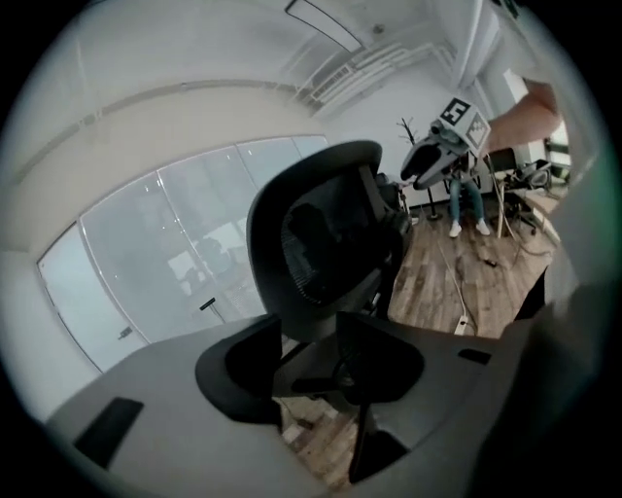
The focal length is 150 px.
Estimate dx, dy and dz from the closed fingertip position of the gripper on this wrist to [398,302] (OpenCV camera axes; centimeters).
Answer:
(84.4, 47.8, 112.3)

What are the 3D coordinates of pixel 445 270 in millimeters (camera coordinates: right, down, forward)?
(1412, 252, 1198)

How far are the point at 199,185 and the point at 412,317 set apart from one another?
2.597 m

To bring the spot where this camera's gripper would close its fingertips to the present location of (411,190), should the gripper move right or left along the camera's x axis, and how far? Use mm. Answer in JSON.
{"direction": "right", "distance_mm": 2047}

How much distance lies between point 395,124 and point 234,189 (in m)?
3.146

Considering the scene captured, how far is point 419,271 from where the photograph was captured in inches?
55.47

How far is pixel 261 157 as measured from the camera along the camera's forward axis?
196.1cm

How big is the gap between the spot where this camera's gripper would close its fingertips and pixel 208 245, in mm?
1824

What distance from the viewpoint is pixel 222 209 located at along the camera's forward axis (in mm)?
1610

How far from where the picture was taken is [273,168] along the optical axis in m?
2.078

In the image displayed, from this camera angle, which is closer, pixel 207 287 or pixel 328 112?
pixel 207 287

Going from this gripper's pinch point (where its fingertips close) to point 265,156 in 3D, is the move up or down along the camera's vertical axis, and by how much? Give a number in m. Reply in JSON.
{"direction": "up", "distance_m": 1.454}

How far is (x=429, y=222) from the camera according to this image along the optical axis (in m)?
2.149

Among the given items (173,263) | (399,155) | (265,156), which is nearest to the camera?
(173,263)

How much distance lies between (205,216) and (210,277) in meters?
0.717

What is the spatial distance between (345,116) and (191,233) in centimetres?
368.0

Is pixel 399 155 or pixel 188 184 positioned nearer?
pixel 188 184

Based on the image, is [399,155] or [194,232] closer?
[194,232]

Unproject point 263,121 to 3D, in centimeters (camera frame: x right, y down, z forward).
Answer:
(-78.3, -213.0, 196.8)

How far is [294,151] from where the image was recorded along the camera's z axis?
7.721ft

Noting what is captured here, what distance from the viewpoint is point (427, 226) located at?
208.4 cm

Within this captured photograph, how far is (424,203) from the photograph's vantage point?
2.484 metres

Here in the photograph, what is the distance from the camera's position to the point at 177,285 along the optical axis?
4.083 feet

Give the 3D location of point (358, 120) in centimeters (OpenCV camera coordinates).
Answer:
(103.0, -272.8, 248.6)

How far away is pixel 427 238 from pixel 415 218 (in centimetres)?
77.9

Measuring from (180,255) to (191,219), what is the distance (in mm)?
423

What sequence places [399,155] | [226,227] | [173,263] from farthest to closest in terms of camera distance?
[399,155] > [226,227] > [173,263]
